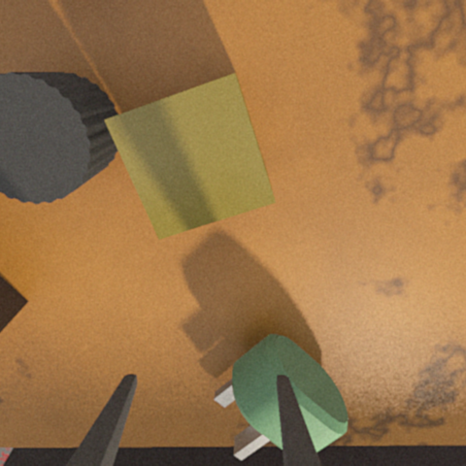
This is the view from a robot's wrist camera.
end-effector offset to the charger ... Right 0.018 metres, down 0.018 metres and forward 0.012 metres
gripper lateral delta to the cap ... Left 0.042 metres
tool-frame planar fingertip move to the block ... Left 0.002 metres and up 0.065 metres
vertical fingertip jog to the cap in wrist frame ... Up 0.071 metres
required lateral move for the spot at (341, 151) ... Right
